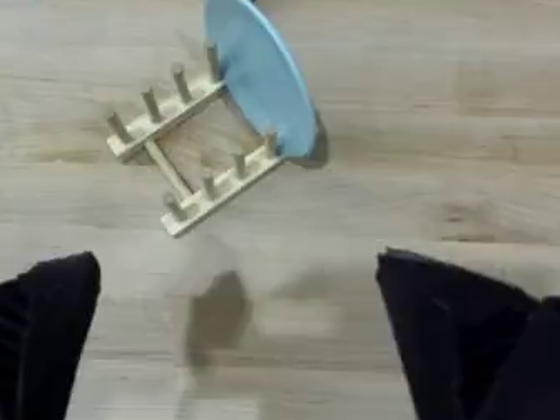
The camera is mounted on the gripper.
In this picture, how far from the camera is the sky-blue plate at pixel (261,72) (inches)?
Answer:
14.8 in
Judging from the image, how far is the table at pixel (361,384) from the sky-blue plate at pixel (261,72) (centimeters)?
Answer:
21.4 cm
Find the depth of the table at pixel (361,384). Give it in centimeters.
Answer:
41.2 cm
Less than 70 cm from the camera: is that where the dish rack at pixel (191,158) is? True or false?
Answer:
true
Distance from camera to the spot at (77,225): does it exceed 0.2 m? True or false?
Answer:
true
